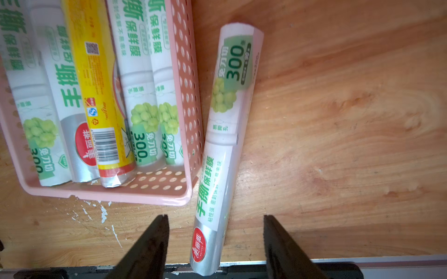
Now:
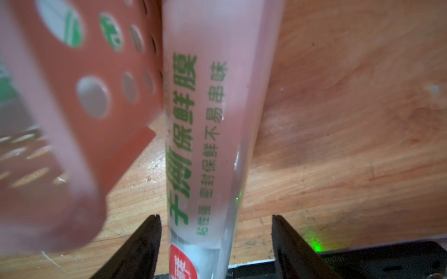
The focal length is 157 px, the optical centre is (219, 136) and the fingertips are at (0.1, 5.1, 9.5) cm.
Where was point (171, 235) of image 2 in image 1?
[196, 222]
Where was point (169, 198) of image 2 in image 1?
[198, 203]
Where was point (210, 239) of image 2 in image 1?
[213, 224]
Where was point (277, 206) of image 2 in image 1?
[252, 222]
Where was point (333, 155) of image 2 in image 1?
[279, 196]
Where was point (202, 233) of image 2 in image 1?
[210, 220]
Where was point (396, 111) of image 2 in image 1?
[305, 178]
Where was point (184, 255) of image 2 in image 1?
[201, 232]
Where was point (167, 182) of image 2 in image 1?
[198, 197]
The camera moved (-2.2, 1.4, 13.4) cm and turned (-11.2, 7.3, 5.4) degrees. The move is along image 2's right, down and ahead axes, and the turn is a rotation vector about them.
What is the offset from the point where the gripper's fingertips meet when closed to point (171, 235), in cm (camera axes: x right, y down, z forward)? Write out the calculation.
In image 1: (196, 222)
Lens distortion: small, but non-square pixels can throw off triangulation
Depth ~ 9.6 cm
Right of the camera ~ -2.9 cm
Down from the camera ~ 5.7 cm
From the fingertips = (right, down, depth) - fingertips = (-2.9, 5.7, 9.6) - (0.1, 5.1, 9.5) = (-3.0, 0.6, 0.1) cm
Is that point where the fingertips would close? maybe
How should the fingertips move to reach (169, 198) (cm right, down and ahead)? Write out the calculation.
In image 1: (198, 203)
Lens distortion: small, but non-square pixels can throw off triangulation
Depth ~ 8.5 cm
Right of the camera ~ -2.7 cm
Down from the camera ~ 3.1 cm
From the fingertips = (right, down, depth) - fingertips = (-2.7, 3.1, 8.5) - (0.1, 5.1, 9.5) = (-2.8, -2.0, -1.0) cm
Is that point where the fingertips would close? no
